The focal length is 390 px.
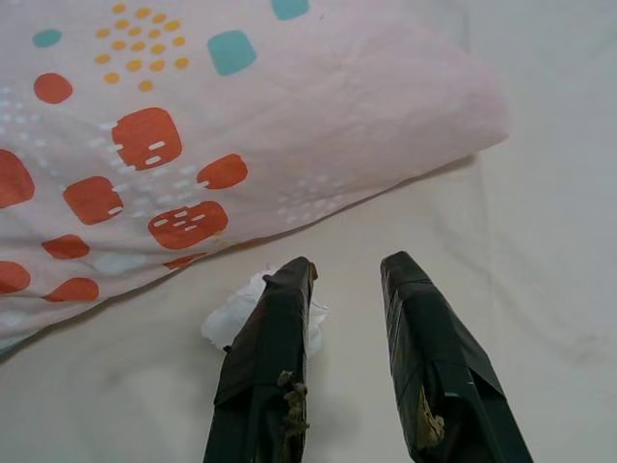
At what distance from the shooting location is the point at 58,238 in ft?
0.732

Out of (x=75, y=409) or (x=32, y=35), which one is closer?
(x=32, y=35)

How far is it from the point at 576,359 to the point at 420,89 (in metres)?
0.207

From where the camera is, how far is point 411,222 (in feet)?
1.039

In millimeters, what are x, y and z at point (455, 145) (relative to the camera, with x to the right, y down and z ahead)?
(108, -60, 290)

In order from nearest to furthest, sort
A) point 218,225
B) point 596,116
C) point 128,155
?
point 128,155 < point 218,225 < point 596,116

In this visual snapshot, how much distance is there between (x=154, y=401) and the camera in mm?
270

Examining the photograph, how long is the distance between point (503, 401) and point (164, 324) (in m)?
0.271

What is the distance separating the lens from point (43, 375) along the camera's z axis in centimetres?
28.4

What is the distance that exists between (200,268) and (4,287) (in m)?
0.123

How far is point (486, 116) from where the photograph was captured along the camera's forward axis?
27.9 centimetres

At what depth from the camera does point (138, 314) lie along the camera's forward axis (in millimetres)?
297

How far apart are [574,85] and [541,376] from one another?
0.930 ft

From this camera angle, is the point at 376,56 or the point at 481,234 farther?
the point at 481,234

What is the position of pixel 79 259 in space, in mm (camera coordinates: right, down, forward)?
(-138, 21, 234)

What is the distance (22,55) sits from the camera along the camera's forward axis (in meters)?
0.217

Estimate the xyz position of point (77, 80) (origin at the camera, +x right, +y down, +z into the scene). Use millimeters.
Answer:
(-127, -80, 214)

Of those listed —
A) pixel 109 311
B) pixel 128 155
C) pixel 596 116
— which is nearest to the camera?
pixel 128 155

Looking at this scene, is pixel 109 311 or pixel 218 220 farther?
pixel 109 311

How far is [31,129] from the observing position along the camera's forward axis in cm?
20.9

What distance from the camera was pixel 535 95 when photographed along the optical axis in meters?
0.375

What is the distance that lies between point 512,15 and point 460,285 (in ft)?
1.090

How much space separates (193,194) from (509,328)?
0.760ft
